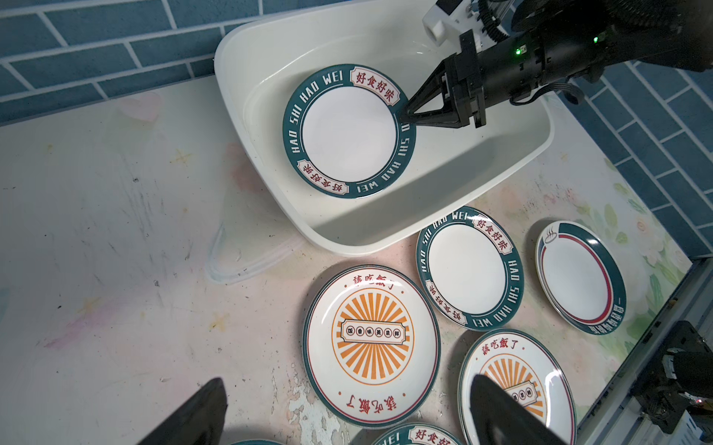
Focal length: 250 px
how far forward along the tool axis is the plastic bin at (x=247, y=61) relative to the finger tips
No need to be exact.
13 inches.
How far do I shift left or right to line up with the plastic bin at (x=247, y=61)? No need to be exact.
Left: 5 inches.
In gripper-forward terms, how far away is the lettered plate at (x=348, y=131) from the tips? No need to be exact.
12 inches.
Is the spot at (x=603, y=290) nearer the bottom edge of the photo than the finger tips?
No.
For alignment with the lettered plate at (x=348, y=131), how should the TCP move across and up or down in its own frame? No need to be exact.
Left: 0 inches / up: 2 inches.
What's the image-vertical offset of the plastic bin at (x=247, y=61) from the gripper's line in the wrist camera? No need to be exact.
Up: 5 inches.
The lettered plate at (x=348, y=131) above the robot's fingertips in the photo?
Yes.
